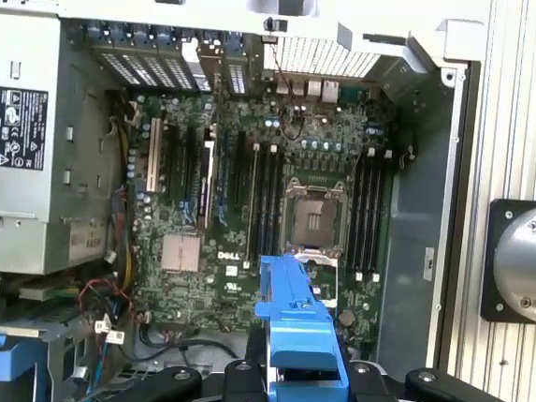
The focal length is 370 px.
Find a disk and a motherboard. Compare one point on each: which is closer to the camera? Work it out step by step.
Disk: pixel (298, 348), depth ~ 10.8 cm
Motherboard: pixel (196, 254), depth ~ 44.9 cm
Comparison: 10.8 < 44.9
Answer: disk
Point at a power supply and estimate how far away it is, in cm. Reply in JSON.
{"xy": [18, 141], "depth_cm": 30.2}
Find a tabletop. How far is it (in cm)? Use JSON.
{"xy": [514, 112], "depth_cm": 47.9}
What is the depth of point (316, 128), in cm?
44.8
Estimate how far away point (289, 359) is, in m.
0.107
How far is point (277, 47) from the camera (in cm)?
32.8
